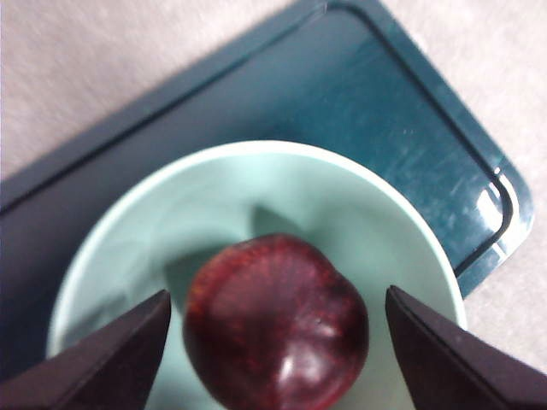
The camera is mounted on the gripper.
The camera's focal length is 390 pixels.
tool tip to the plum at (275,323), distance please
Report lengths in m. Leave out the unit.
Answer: 0.020
